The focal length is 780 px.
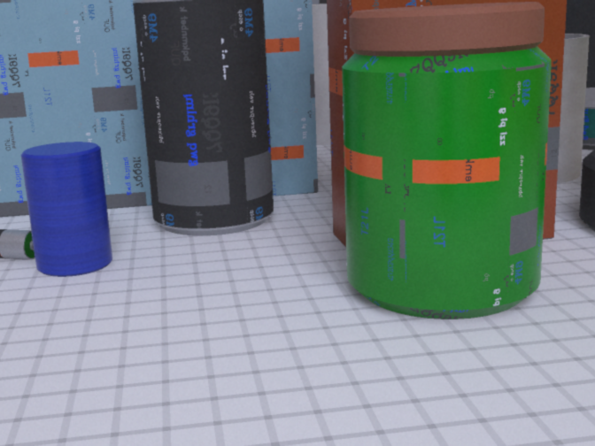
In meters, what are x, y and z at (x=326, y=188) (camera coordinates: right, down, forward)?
(0.018, -0.021, 0.489)

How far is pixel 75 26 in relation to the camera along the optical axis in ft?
1.417

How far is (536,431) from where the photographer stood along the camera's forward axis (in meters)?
0.214

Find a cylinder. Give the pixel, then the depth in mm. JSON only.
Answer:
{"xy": [67, 208], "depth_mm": 339}

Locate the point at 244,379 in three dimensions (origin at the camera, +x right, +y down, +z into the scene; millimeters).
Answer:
(-17, 50, 248)

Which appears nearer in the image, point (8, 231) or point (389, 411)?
point (389, 411)

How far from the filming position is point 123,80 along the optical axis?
1.456 ft

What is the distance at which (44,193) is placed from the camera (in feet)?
1.104

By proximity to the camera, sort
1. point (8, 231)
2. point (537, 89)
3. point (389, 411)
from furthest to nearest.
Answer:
point (8, 231) → point (537, 89) → point (389, 411)

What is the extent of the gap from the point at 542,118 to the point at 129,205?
10.41 inches

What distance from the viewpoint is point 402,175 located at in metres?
0.272

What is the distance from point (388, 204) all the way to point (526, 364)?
0.070m

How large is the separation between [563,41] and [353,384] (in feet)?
0.639

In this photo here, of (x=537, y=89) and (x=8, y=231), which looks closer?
(x=537, y=89)

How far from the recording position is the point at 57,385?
0.247 meters

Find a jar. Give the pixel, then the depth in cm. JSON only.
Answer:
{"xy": [445, 157], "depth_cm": 26.5}

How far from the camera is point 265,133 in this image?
1.327 feet

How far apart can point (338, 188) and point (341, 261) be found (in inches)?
1.53

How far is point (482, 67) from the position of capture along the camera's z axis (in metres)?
0.258
